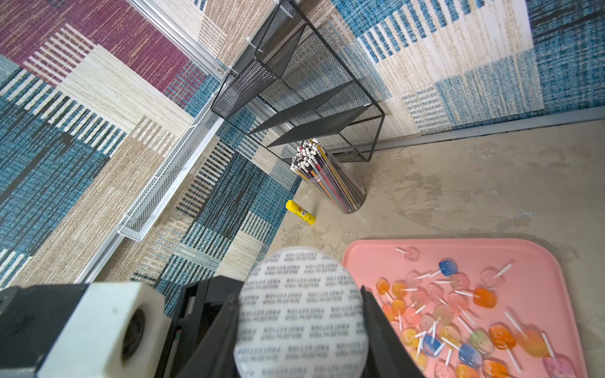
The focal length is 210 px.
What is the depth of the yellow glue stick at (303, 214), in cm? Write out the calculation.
Physical size ~ 10.3 cm
Opposite edges: (286, 202), (314, 222)
Apparent size = sqrt((314 - 286)**2 + (222 - 202)**2) = 34 px
Depth = focal length * physical size / apparent size = 210 * 10.3 / 34 = 63.6 cm
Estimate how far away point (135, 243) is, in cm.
58.2
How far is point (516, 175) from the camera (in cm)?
32.7
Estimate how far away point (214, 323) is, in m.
0.076
